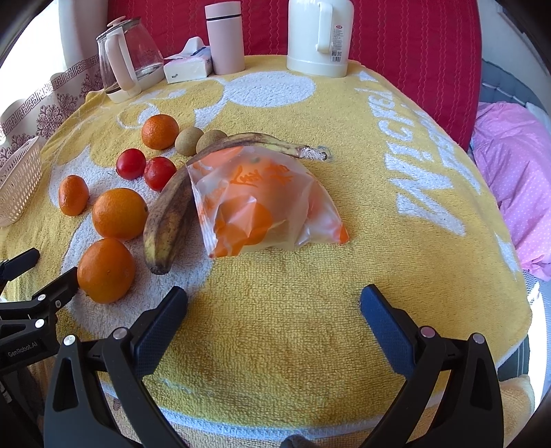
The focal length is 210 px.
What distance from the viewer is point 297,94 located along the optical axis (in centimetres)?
24.3

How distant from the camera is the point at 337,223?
0.116 meters

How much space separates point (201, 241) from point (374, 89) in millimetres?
374

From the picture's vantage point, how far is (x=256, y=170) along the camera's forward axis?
97 millimetres

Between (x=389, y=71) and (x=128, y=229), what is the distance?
909 millimetres

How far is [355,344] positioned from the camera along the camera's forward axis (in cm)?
9.0

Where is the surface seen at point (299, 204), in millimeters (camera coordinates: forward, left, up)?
(106, -13, 12)

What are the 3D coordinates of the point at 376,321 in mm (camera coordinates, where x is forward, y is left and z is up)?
(84, -48, -44)

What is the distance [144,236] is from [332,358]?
0.388ft

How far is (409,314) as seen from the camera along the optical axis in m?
0.096

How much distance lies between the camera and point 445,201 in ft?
0.466

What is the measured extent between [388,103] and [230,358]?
35.8 cm

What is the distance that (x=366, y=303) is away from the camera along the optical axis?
0.316 feet

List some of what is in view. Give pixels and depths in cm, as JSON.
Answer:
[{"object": "bagged orange", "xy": [265, 203], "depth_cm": 8.9}]

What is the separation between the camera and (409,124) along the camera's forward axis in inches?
8.41

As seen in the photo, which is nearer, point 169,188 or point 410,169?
point 169,188

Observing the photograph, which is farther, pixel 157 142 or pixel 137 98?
pixel 137 98

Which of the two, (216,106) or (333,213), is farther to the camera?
(216,106)
